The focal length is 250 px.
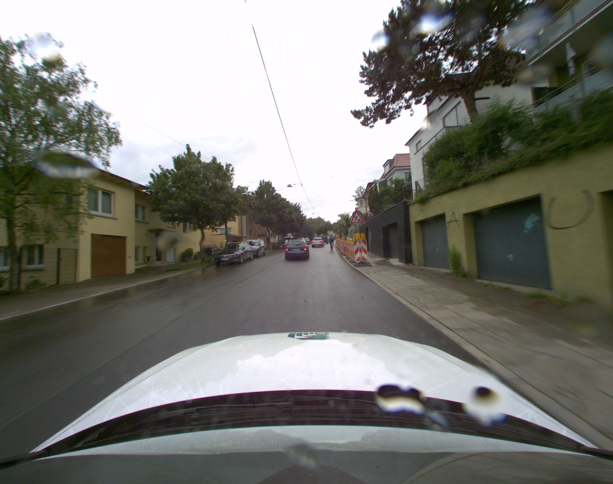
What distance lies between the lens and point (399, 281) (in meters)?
7.90

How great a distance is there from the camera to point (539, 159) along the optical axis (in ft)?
17.3

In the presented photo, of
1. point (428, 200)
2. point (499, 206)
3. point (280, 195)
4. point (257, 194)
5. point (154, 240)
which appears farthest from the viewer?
point (280, 195)

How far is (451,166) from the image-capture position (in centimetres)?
869

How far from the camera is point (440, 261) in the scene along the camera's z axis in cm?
1041

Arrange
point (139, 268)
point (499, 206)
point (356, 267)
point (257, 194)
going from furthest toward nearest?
point (257, 194)
point (139, 268)
point (356, 267)
point (499, 206)

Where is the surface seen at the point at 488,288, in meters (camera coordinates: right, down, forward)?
(4.64, 1.16, 6.49)

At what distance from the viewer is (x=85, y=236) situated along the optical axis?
41.6ft

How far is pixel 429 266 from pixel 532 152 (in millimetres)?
6452

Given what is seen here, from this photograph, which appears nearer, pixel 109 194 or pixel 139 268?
pixel 109 194

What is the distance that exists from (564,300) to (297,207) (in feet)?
189

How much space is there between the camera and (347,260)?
624 inches

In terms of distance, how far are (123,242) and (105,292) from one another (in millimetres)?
8262

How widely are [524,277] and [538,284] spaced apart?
1.06m

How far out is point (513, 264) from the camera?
668 centimetres

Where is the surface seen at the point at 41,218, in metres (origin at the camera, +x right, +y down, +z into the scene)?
(-13.38, -1.17, 12.60)

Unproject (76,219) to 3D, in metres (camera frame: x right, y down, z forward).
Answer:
(-9.60, -0.92, 10.42)

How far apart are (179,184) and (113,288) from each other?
1064 cm

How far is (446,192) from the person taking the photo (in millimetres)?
9148

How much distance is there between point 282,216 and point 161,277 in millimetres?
29107

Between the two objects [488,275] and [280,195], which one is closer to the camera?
[488,275]

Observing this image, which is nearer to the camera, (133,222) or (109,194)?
(109,194)

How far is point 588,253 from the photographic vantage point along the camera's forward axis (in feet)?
15.0
